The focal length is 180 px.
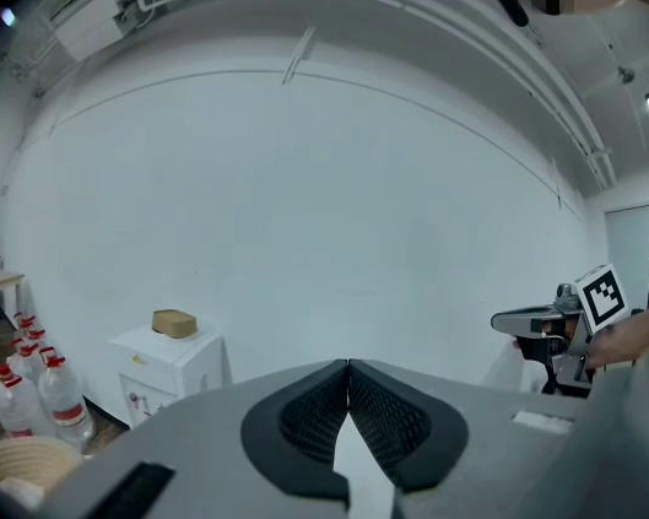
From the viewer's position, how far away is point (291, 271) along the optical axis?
72.1 centimetres

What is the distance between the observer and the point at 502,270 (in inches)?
32.38

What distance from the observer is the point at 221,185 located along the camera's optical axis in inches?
28.31

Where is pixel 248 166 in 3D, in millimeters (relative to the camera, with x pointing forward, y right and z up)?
(733, -330, 395)

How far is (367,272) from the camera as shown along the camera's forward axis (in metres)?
0.74

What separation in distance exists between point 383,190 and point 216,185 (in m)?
0.72

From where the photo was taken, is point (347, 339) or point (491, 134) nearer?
point (347, 339)

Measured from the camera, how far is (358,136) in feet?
2.58

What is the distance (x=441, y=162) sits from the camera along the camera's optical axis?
2.700ft

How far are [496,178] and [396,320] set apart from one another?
1152 mm

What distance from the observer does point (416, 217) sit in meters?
0.78

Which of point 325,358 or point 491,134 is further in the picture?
point 491,134

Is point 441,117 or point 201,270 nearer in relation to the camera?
point 201,270

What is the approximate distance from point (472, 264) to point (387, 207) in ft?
1.87

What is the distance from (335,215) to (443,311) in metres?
0.68

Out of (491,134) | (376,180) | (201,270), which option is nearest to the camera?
(201,270)

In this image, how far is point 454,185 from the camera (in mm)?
821

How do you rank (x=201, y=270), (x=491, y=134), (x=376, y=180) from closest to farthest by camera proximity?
1. (x=201, y=270)
2. (x=376, y=180)
3. (x=491, y=134)

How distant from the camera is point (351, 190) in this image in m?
0.76

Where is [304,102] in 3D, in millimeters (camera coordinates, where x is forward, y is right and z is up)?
(778, -119, 783)

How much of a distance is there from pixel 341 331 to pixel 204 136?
3.549 ft

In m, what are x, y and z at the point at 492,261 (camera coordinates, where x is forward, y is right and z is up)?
(0.818, 0.962, -0.008)

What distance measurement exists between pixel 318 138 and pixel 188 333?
0.93 m
